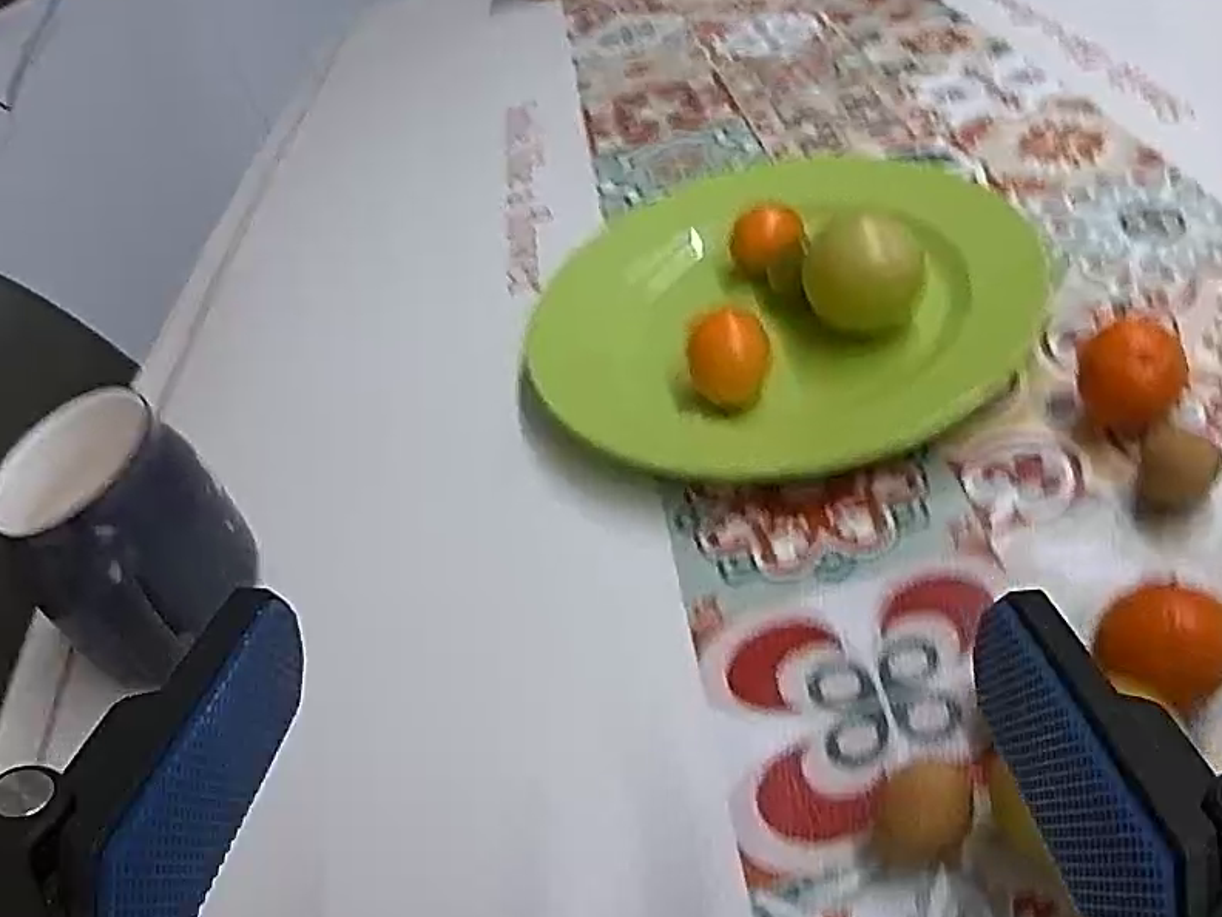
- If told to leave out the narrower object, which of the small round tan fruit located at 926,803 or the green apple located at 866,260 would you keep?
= the green apple
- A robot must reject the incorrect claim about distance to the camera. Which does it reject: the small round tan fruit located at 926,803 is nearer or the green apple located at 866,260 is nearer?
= the green apple is nearer
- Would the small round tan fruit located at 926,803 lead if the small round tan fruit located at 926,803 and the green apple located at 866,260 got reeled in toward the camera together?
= yes
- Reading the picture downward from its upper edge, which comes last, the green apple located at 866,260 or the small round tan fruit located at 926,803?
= the small round tan fruit
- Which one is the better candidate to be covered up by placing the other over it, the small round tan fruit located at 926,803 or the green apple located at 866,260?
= the small round tan fruit
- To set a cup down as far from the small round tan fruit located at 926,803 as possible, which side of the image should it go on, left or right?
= left
